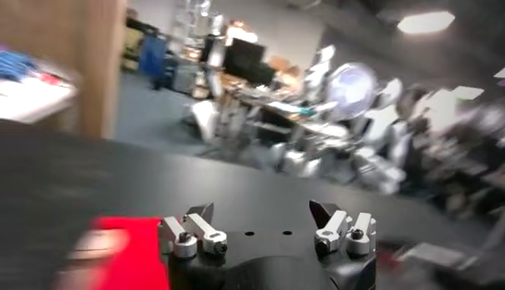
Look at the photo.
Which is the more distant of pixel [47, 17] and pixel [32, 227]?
pixel [47, 17]
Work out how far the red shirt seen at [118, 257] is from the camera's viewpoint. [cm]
28.4 cm
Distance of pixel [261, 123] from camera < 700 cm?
yes
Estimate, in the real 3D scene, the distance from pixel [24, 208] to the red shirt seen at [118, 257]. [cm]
14.6 cm
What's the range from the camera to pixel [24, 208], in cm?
31.7 cm
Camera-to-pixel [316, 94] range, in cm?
298.2 cm
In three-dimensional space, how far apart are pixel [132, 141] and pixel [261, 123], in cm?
211.9 cm
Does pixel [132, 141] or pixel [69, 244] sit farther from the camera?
pixel [132, 141]
